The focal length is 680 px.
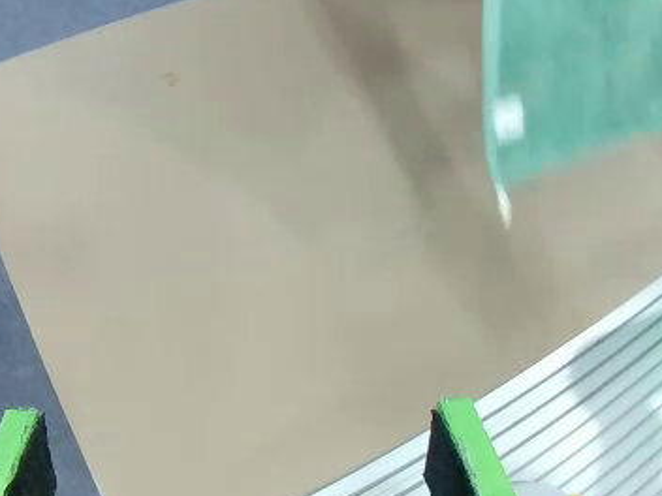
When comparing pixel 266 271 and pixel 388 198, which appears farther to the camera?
pixel 388 198

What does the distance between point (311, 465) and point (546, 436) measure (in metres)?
0.405

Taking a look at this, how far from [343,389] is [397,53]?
1.449ft

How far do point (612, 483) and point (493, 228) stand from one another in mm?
452

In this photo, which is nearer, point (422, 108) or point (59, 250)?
point (59, 250)

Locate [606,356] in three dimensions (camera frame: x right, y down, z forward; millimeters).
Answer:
(429, 165, 992)

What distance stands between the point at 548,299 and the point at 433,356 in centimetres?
17.7

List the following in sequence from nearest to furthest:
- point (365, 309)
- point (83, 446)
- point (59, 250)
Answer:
point (83, 446), point (59, 250), point (365, 309)

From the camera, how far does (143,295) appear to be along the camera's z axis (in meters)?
0.704

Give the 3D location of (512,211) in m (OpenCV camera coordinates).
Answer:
(0.233, -0.046, 0.852)

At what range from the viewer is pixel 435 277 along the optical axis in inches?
31.42

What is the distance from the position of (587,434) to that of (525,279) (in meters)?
0.301

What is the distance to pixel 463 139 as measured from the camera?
0.865 metres

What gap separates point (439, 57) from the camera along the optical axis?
0.894 m

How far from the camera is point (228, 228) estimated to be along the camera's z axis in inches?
29.52

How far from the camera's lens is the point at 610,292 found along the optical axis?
0.858 metres

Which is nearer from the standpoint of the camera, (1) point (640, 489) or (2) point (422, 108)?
(2) point (422, 108)

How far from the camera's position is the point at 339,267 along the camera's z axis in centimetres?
77.0

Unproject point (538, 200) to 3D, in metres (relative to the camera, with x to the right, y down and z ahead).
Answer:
(0.273, -0.061, 0.868)

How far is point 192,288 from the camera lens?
2.363 feet

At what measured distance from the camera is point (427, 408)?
29.52 inches

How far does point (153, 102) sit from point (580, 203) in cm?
56.9

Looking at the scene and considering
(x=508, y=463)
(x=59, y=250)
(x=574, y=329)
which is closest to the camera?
(x=59, y=250)
